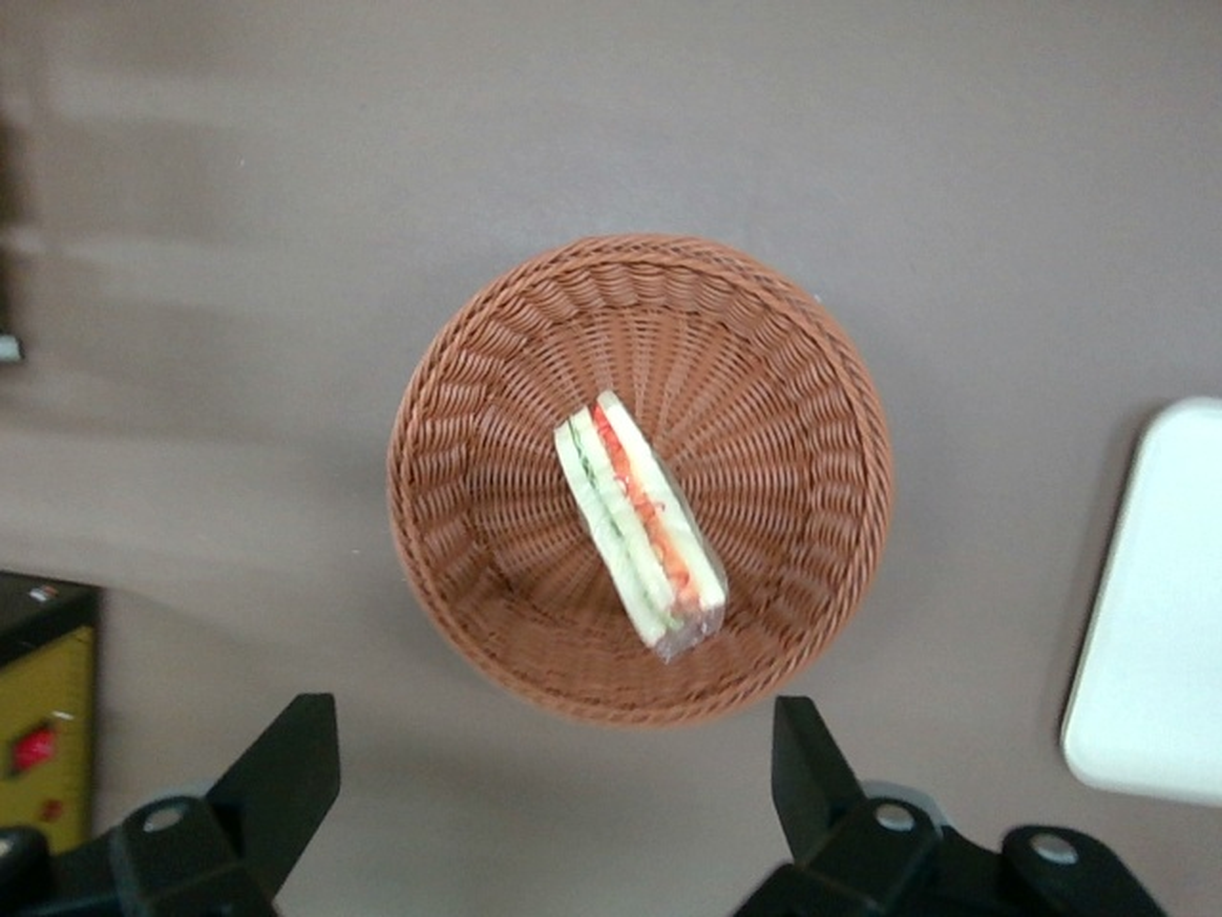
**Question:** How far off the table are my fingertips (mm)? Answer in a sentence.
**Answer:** The drop is 325 mm.

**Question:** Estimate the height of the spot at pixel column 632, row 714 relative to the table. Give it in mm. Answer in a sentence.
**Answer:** Its height is 55 mm.

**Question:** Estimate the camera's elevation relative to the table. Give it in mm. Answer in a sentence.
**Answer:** It's 477 mm up.

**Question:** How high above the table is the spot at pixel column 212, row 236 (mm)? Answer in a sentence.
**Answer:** It's 0 mm up.

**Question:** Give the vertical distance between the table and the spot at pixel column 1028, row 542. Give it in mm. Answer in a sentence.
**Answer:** Its height is 0 mm.

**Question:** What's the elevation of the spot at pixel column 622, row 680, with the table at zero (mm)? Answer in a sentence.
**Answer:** It's 35 mm up.

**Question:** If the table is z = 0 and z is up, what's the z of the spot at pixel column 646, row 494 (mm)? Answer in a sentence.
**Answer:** It's 85 mm up.

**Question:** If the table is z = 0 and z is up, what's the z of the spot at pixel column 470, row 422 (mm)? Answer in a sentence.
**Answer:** It's 16 mm up.

